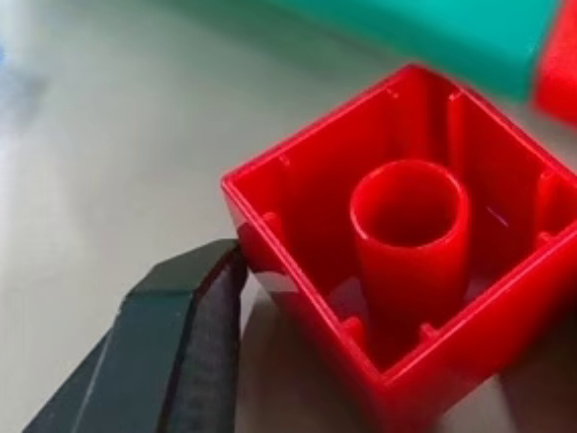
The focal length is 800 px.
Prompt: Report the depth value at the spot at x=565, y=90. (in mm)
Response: 81

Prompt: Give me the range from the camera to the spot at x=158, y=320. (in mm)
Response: 75

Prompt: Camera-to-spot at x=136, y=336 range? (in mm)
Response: 73

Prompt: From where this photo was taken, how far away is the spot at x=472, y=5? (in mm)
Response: 82

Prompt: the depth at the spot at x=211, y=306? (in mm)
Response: 82

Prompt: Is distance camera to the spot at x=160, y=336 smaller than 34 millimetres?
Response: No

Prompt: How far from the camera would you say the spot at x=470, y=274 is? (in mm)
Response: 94

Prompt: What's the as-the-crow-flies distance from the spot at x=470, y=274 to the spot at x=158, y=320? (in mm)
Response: 38

